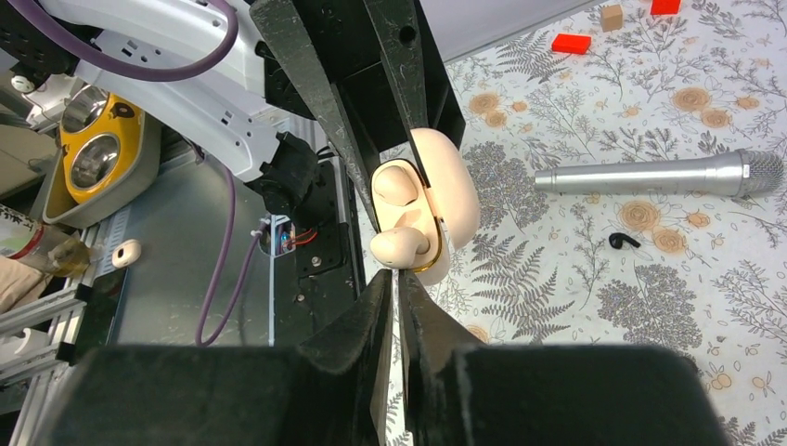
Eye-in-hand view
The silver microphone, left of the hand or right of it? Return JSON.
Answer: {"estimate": "right"}
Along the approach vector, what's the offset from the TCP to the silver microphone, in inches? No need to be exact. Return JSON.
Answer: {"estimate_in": 8}
